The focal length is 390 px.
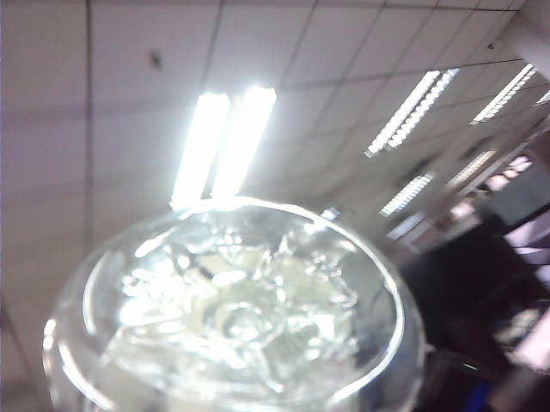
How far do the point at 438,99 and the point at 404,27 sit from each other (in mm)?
1451

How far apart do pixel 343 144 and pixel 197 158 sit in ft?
5.174

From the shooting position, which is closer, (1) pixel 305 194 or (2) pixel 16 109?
(2) pixel 16 109

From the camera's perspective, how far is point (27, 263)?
2.270 metres

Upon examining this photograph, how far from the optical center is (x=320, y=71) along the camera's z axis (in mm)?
2466

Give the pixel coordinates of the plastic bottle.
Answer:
(236, 317)

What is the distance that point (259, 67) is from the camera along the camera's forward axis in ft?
6.886

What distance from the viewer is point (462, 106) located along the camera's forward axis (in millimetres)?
4386

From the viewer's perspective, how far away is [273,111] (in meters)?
2.502

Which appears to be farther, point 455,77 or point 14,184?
point 455,77

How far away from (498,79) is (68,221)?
14.670ft

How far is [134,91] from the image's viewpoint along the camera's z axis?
174.4cm

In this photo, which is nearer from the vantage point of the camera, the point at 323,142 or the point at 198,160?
the point at 198,160

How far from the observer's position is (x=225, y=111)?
215.3cm

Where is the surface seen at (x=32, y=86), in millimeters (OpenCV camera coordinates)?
(-929, -449, 1453)

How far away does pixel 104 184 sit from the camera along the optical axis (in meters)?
2.095

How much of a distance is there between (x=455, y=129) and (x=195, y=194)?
368.3 cm

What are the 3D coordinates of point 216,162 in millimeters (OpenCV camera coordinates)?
(-413, -281, 2460)
